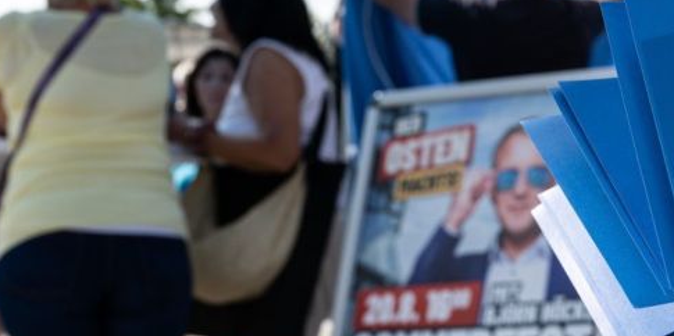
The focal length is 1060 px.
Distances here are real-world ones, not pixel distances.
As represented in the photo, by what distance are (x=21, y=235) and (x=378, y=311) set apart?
1085mm

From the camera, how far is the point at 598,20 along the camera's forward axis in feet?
10.3

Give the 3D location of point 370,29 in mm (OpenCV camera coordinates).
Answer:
(131, -538, 4119)

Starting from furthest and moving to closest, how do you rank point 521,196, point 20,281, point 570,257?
point 521,196 > point 20,281 > point 570,257

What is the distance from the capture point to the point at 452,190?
10.0 ft

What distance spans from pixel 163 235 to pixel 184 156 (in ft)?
1.45

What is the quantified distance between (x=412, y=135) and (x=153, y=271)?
3.48 ft

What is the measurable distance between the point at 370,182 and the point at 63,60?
3.62 ft

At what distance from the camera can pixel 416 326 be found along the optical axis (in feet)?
9.69

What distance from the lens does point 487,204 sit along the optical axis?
2.97 meters

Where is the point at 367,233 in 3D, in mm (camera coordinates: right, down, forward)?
(93, 197, 3171)

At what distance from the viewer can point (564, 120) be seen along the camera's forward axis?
3.32 ft

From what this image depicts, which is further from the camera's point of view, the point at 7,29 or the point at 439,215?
the point at 439,215

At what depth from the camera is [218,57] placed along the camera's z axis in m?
3.69

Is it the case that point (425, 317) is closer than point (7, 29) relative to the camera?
No

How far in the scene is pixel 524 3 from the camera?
10.2 ft

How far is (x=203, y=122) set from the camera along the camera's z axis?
9.35ft

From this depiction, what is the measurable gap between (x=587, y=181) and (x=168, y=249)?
1.60 metres

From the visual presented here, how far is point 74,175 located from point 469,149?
1.16 m

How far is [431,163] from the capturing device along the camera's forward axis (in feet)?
10.2

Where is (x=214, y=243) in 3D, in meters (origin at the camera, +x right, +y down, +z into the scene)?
(-0.34, 0.21, 3.00)

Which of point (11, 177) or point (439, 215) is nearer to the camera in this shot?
point (11, 177)

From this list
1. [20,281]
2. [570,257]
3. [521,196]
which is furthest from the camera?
[521,196]
